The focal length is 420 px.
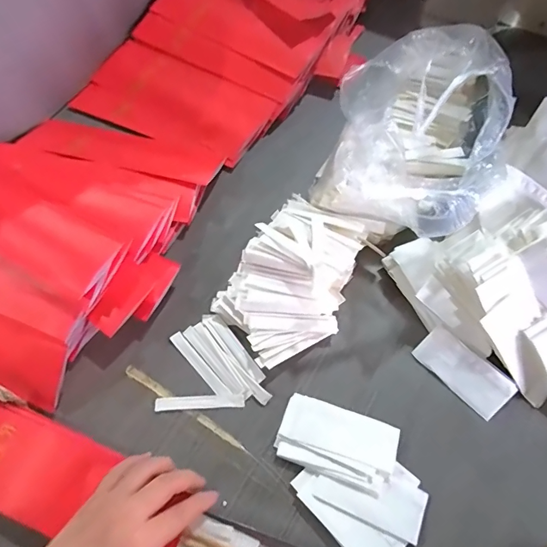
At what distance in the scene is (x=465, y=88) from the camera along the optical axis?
1.815ft

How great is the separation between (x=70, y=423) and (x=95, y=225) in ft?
0.68

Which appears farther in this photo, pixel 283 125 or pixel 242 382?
pixel 283 125

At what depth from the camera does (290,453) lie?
0.41 m

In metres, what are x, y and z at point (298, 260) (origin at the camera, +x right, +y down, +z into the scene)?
(0.026, -0.013, 0.446)

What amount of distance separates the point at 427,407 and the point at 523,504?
0.11 meters

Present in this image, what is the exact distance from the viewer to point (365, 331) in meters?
0.47

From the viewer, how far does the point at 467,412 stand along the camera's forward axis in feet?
1.40

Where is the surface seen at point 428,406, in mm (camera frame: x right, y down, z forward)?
(159, 136, 434)

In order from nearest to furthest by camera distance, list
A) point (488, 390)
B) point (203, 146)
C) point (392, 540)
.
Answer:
1. point (392, 540)
2. point (488, 390)
3. point (203, 146)

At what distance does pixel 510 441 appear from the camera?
0.41 meters

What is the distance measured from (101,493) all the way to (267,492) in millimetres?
147

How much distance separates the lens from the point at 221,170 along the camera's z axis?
56.2 cm

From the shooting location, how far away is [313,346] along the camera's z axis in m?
0.46

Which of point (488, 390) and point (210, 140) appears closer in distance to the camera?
point (488, 390)

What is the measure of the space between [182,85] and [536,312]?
545mm

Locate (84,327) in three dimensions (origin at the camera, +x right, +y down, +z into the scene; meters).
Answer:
(-0.201, 0.057, 0.450)

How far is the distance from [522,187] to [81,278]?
1.547 ft

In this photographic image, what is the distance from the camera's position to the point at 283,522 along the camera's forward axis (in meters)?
0.39

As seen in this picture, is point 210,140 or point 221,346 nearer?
point 221,346

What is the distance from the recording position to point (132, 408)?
436 millimetres

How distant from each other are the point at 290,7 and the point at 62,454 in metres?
0.63

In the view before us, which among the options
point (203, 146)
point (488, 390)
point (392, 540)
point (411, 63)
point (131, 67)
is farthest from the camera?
point (131, 67)
